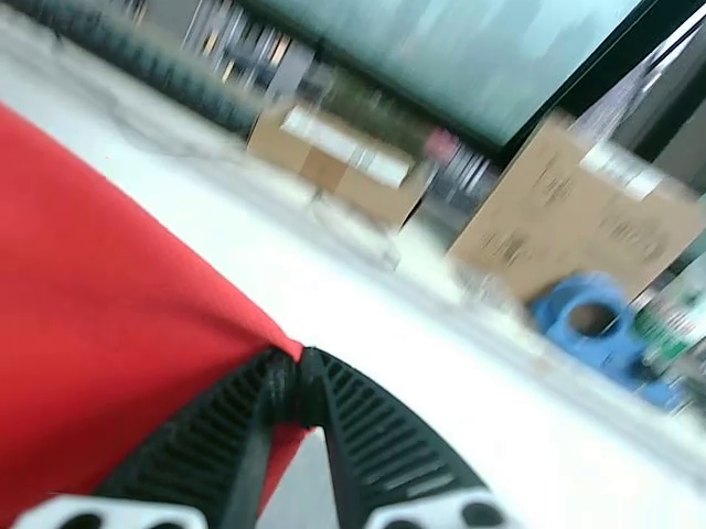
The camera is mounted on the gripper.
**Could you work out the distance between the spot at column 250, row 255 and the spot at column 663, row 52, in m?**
0.572m.

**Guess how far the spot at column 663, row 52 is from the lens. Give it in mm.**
631mm.

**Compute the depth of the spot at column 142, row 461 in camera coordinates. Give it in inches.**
3.4in.

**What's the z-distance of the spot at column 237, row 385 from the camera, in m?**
0.111m.

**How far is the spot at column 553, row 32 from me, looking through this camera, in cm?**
79.1cm.

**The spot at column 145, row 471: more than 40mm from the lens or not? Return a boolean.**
True

